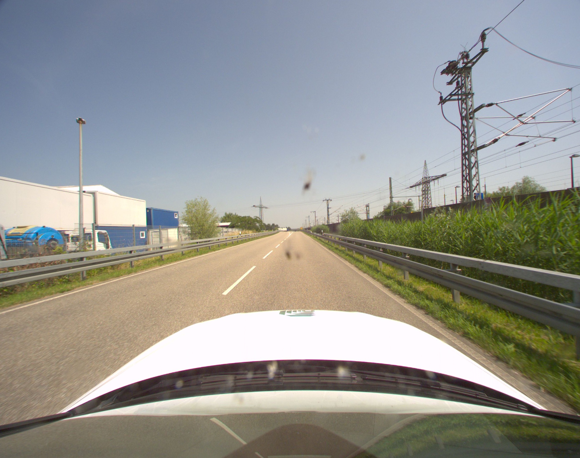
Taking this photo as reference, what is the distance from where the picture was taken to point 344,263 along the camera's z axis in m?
9.31

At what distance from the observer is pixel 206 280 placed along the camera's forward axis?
21.3 ft

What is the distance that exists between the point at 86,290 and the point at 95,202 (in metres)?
16.1

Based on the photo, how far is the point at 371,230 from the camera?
490 inches

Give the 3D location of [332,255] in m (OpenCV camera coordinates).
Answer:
(2.18, 1.52, 12.25)

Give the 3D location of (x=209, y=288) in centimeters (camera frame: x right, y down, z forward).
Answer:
(-219, 156, 565)

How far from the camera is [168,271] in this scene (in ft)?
26.3

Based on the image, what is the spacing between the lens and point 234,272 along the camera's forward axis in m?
7.63

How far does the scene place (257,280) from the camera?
254 inches

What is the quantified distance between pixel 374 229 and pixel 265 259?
632cm

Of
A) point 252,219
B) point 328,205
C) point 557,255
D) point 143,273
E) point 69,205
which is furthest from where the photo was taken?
point 328,205

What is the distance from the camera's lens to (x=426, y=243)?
27.4ft

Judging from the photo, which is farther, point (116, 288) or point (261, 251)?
point (261, 251)

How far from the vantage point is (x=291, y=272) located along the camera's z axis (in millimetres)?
7519

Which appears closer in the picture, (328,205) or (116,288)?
(116,288)

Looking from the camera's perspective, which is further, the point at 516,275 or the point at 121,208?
the point at 121,208

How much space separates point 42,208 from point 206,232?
1020 cm

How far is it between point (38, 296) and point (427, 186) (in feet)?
293

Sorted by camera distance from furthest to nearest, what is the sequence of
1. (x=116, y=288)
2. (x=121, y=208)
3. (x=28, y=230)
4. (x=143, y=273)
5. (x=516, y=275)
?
(x=121, y=208) → (x=28, y=230) → (x=143, y=273) → (x=116, y=288) → (x=516, y=275)

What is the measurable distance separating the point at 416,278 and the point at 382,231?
14.8 feet

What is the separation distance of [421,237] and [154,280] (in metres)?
8.84

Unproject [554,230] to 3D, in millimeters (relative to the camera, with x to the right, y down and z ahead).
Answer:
(4557, 39, 3803)

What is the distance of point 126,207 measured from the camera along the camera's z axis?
20.6 m
